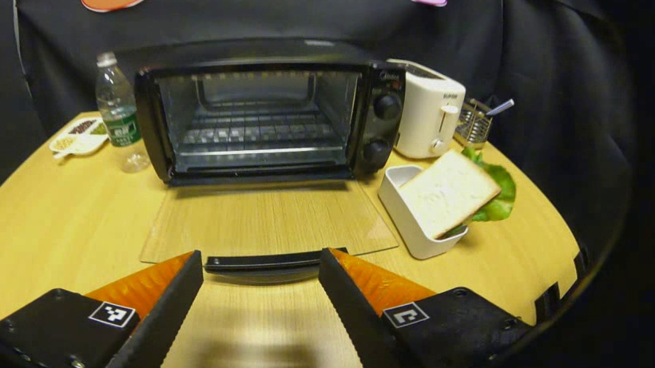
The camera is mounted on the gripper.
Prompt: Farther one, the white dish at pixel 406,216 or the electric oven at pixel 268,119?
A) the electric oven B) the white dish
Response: A

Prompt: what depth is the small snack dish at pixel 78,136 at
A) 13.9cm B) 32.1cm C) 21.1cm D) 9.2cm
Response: B

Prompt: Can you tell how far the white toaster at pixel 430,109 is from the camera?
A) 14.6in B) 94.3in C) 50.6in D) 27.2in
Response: A

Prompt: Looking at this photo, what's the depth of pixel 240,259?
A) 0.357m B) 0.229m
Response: B

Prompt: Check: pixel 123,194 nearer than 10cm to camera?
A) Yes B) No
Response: B

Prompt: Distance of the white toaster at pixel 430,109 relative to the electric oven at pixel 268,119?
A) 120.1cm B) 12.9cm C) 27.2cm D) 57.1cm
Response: C

